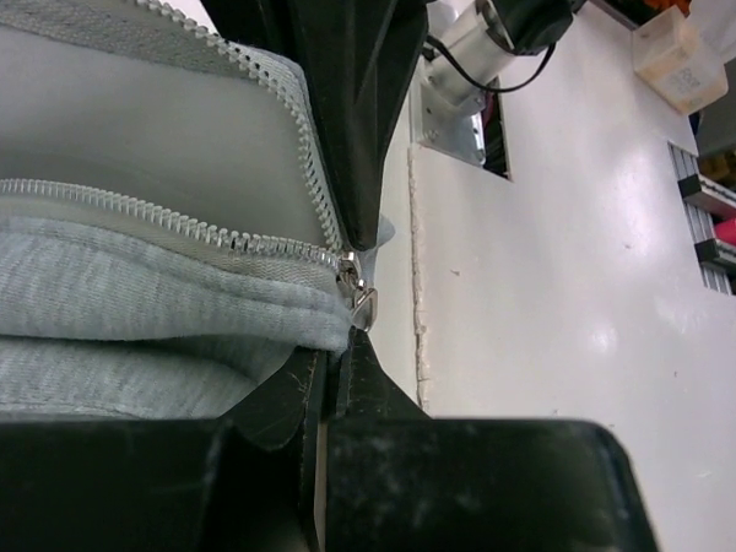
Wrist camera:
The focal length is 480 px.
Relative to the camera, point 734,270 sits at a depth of twenty-eight inches.
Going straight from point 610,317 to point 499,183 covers eight inches.
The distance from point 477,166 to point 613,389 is eleven inches.
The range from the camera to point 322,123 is five inches.
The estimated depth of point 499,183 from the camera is nineteen inches.
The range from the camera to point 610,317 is twenty-one inches.
